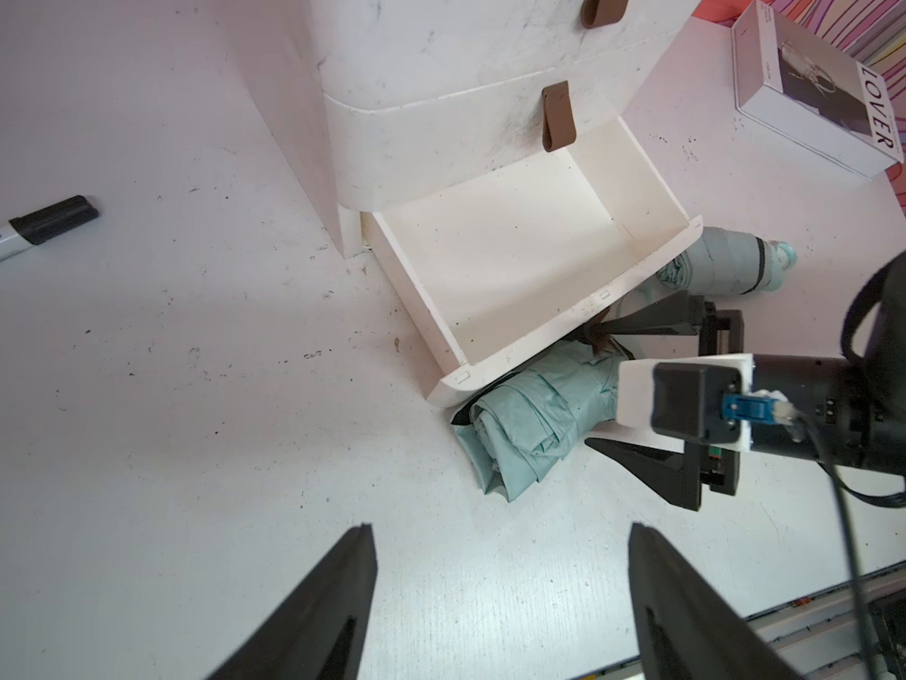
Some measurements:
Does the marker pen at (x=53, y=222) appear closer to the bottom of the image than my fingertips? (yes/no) No.
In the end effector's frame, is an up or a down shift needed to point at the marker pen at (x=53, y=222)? Shift up.
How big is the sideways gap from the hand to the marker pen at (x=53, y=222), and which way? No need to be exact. Looks like 28 centimeters to the left.
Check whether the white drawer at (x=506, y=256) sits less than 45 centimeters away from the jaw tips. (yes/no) yes
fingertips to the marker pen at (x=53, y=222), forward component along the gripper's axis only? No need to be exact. About 18 centimeters.
